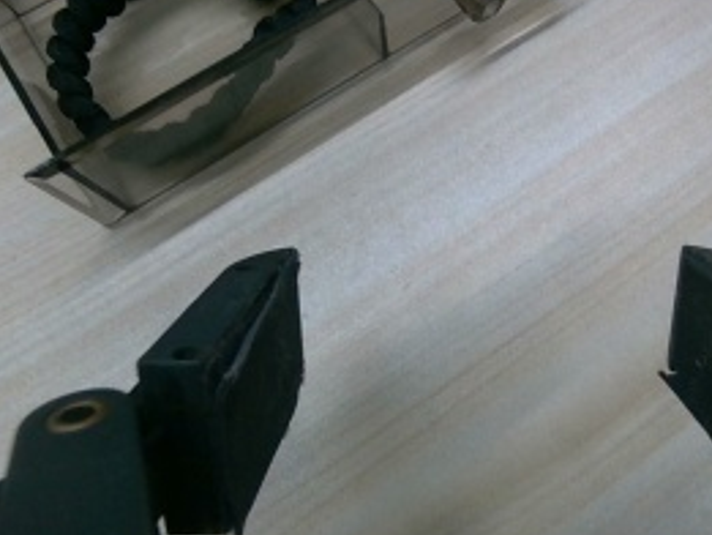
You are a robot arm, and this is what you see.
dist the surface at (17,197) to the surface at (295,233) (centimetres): 6.9
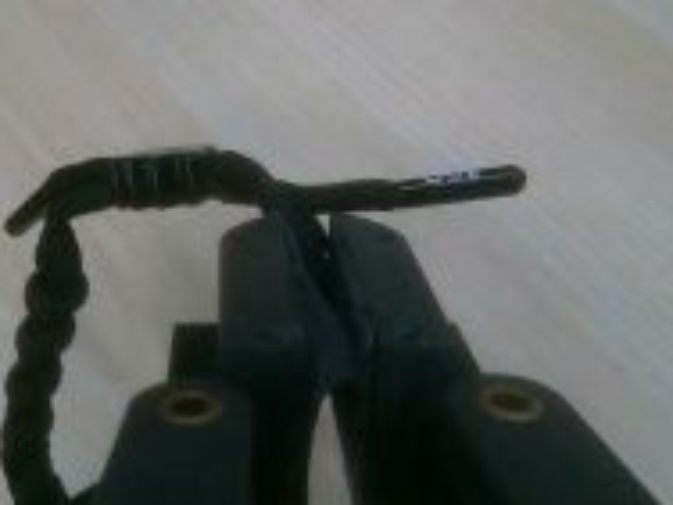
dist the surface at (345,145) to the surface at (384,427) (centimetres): 10.4
